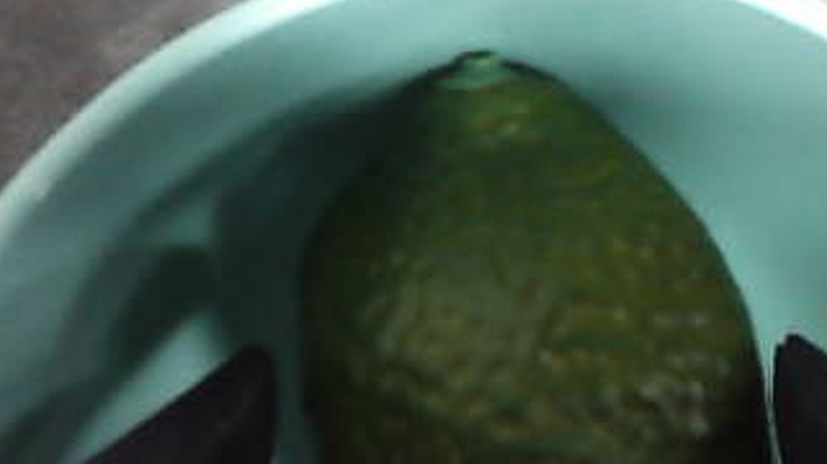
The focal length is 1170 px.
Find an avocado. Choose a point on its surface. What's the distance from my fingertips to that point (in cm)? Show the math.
Where the fingertips would meet: pixel (538, 375), depth ≈ 12.3 cm
Avocado: pixel (537, 406), depth ≈ 9.8 cm
Forward = object depth - fingertip depth = 9.8 - 12.3 = -2.5 cm
Right of the fingertips ≈ 0.0 cm
Down from the fingertips ≈ -0.4 cm
Total distance = sqrt(forward^2 + right^2 + down^2) = sqrt((-2.5)^2 + 0.0^2 + (-0.4)^2) = 2.5 cm
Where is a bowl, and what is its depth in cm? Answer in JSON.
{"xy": [76, 251], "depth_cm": 11.1}
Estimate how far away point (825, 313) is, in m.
0.15
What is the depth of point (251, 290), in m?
0.15
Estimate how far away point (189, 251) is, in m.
0.13
